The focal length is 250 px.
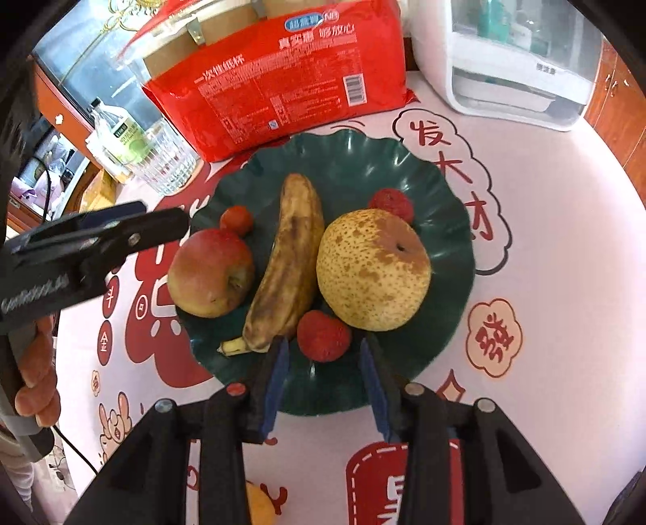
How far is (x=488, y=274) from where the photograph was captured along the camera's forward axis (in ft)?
0.519

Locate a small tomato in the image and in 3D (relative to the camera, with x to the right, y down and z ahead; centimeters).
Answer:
(236,220), at (-7.5, -4.9, 19.8)

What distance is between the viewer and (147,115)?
29.1 cm

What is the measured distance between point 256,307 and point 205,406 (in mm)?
89

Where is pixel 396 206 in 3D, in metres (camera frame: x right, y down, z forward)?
(0.051, -0.050, 0.164)

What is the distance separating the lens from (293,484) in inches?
5.34

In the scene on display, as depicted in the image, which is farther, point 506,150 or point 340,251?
point 506,150

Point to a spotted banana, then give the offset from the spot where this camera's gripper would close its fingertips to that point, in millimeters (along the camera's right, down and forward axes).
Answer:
(291, 259), offset (-21, -48, 24)

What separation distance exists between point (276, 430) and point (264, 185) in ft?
0.699

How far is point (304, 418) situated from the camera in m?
0.155

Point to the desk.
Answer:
(565,242)

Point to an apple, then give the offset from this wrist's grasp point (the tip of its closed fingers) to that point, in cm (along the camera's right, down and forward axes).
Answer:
(210, 275), offset (-7.3, -3.8, 1.6)

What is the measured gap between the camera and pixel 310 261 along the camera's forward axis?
15.6 cm

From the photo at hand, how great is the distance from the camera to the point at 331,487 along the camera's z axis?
0.130 m

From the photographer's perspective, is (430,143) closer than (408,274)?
No

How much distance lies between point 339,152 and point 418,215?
0.317 feet

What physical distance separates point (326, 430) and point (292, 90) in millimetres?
309

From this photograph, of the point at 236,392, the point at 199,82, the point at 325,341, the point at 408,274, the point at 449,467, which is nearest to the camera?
the point at 449,467

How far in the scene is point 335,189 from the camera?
0.668 ft

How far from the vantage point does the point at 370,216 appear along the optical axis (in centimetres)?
13.0

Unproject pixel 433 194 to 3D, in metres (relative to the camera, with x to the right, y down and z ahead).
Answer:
(0.084, -0.064, 0.168)

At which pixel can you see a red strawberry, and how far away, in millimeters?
[323,335], 139 millimeters

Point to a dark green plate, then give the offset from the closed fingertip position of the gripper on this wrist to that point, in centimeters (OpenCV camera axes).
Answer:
(448,194), offset (9.3, -10.0, 3.3)
